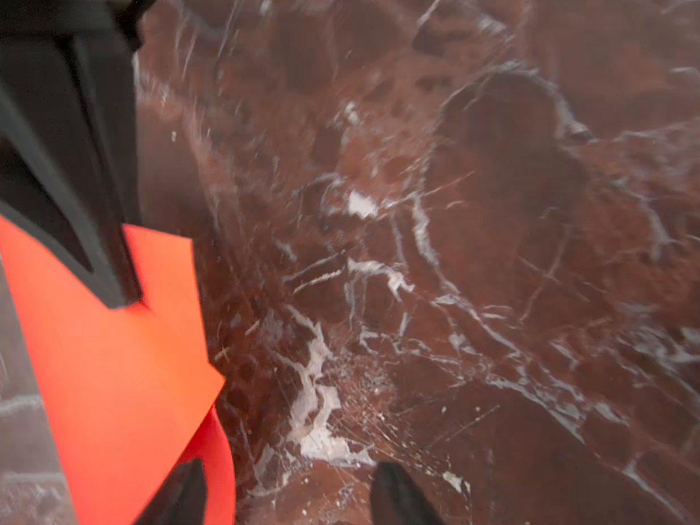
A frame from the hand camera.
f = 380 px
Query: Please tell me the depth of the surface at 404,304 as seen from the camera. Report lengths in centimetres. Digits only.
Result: 24.1
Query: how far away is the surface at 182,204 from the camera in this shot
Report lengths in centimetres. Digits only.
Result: 24.4
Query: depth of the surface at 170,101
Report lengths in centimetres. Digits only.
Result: 26.3
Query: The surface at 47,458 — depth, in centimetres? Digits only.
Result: 19.6
